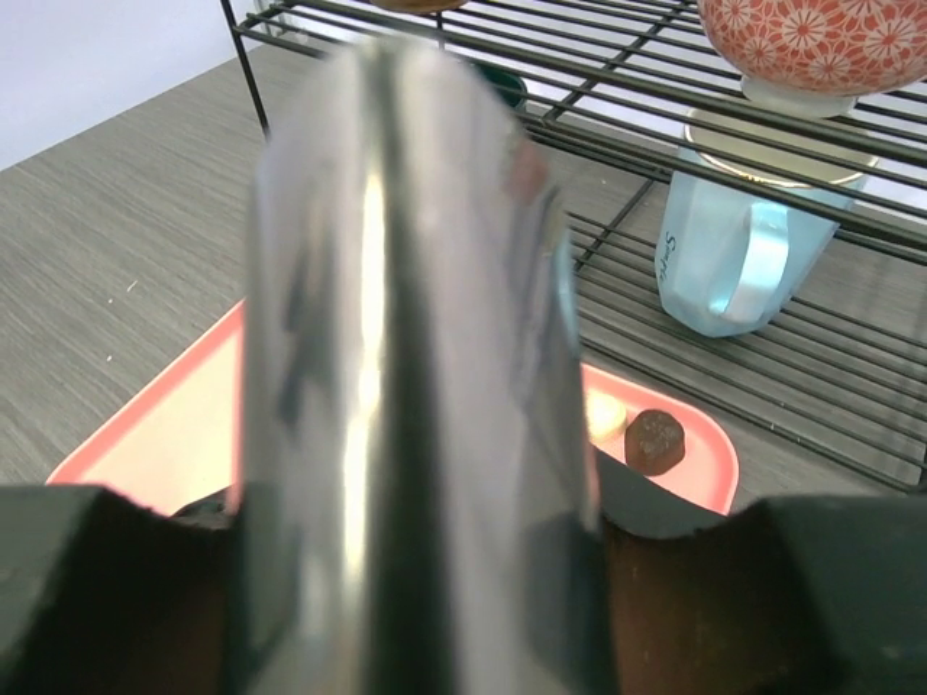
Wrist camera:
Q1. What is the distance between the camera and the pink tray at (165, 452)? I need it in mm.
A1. 306 millimetres

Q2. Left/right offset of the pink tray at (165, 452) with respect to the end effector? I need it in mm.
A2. 160 millimetres to the left

